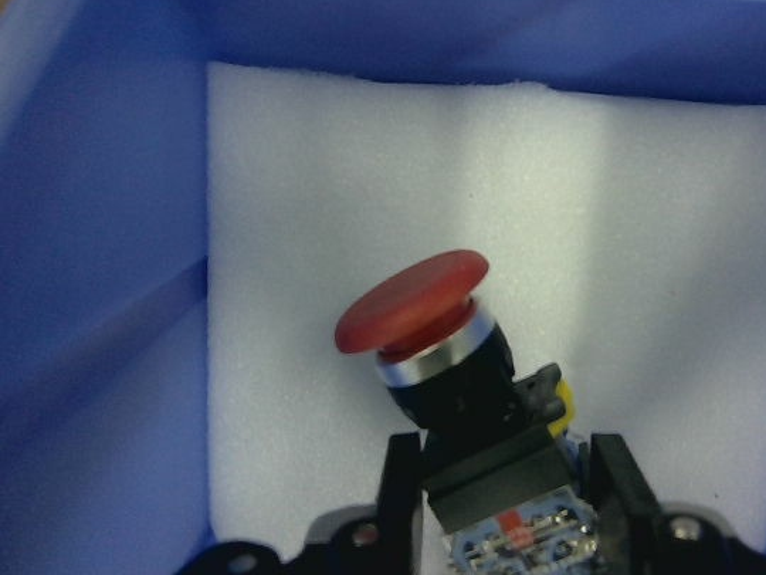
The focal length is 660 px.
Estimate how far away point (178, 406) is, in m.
0.170
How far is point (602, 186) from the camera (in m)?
0.183
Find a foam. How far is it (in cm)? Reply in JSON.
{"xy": [644, 227], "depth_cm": 18.5}
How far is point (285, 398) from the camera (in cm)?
19.2
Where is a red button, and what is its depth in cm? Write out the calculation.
Location: (423, 304)
Edge pixels: (337, 347), (486, 273)
Size in pixels = √((486 - 337)² + (347 - 273)²) = 166 px
Actual size ≈ 3.8 cm
Distance = focal length · actual size / size in pixels = 660 · 3.8 / 166 = 15.1 cm
